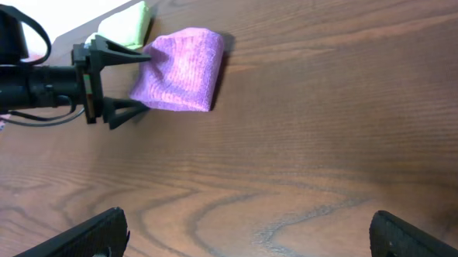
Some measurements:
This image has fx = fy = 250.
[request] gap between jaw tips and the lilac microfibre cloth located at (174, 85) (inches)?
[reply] 12.4in
